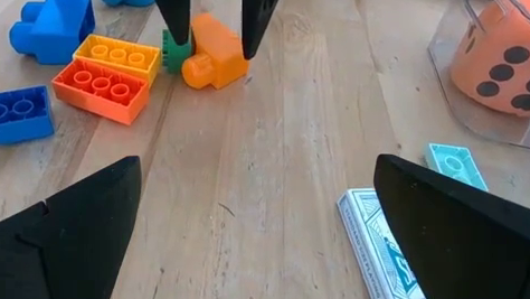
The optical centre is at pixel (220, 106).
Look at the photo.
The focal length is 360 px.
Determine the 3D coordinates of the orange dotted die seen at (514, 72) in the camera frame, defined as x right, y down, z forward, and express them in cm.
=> (24.3, -2.9, 29.5)
